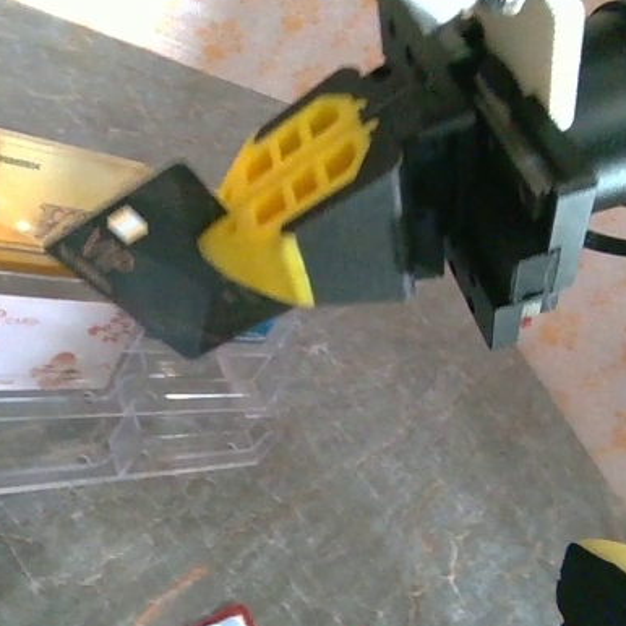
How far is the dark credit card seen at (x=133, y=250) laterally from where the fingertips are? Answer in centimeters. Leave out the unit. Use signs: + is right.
-3.5
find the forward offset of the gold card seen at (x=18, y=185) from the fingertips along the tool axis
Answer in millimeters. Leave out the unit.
199
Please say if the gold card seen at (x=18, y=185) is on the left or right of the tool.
left
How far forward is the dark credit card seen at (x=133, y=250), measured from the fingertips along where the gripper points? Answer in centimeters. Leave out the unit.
12.7
